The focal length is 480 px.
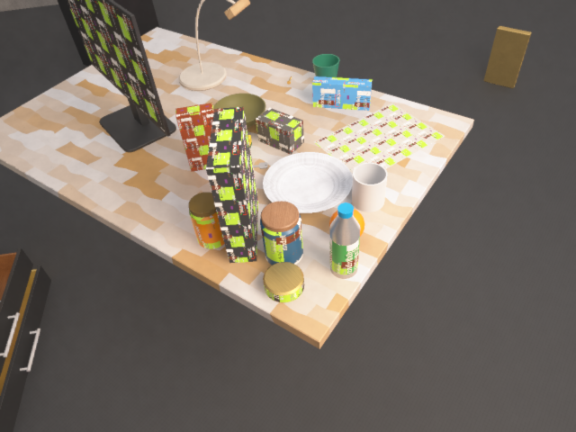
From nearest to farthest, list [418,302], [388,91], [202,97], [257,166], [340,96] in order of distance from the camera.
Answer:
[257,166] < [340,96] < [202,97] < [418,302] < [388,91]

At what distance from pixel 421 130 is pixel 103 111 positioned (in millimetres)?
982

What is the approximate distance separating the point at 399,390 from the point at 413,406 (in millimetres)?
66

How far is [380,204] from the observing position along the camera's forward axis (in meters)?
1.14

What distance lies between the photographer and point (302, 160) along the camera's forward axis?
1.28 metres

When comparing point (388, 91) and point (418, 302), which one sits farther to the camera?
point (388, 91)

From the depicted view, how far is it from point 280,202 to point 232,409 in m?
0.90

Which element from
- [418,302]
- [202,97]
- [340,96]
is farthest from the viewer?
[418,302]

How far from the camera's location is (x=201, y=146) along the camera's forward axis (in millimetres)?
1241

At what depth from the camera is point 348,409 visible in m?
1.56

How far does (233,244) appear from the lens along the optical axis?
1024mm

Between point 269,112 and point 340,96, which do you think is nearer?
point 269,112

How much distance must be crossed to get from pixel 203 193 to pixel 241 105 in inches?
19.95

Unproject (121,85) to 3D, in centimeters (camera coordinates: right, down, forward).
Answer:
(-46.6, -36.8, 135.0)

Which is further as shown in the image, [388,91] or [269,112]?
[388,91]

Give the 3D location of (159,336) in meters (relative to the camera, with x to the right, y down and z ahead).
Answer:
(-0.479, 0.448, 1.794)

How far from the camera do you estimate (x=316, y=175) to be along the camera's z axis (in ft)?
4.09

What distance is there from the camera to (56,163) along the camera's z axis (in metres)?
1.36

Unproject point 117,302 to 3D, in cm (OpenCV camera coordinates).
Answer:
(-67.8, 34.5, 191.0)

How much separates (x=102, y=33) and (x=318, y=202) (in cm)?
71.6

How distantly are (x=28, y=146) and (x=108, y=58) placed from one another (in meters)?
0.37

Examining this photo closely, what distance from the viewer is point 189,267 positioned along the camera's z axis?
1.07 meters

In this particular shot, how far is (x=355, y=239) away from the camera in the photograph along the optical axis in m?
0.94
